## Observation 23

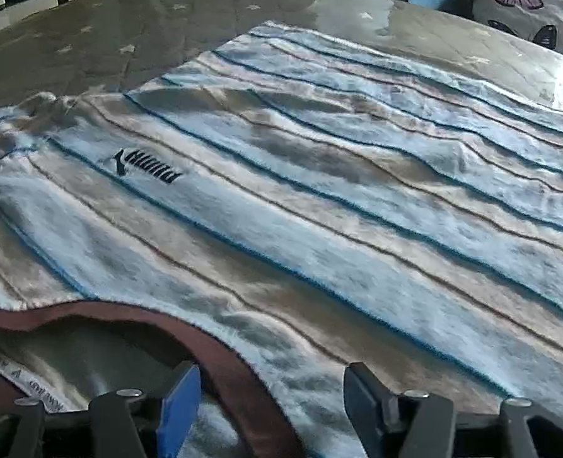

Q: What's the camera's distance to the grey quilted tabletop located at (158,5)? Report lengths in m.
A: about 0.573 meters
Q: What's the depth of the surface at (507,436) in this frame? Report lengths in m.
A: about 0.071 meters
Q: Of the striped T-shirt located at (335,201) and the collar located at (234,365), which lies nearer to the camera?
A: the collar
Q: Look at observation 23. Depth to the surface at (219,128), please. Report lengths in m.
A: about 0.317 meters
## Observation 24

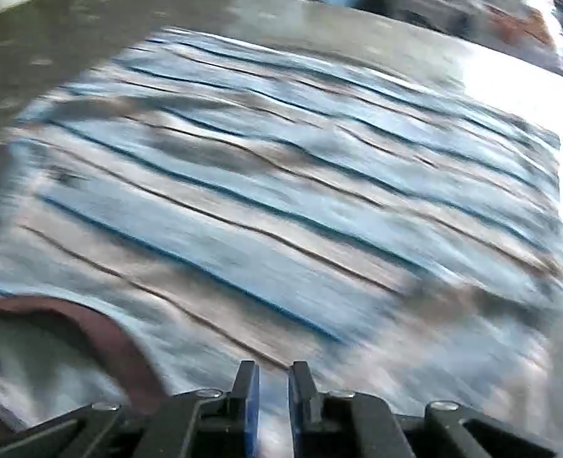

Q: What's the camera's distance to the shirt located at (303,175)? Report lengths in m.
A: about 0.294 meters
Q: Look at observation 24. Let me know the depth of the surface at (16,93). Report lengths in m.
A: about 0.382 meters
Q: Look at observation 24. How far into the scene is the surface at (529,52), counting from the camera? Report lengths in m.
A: about 1.281 meters
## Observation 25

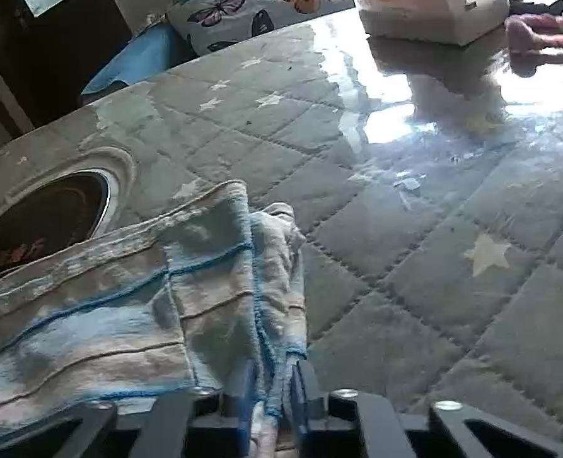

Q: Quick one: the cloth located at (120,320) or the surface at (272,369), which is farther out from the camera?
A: the cloth located at (120,320)
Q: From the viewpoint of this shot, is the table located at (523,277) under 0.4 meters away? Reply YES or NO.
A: YES
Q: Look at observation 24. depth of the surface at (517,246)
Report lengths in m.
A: about 0.251 meters
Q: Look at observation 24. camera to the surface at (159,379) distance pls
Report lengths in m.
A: about 0.179 meters
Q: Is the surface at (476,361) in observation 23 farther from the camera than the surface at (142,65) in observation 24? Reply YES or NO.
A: NO
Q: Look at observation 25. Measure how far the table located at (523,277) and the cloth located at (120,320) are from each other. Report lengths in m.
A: about 0.168 meters
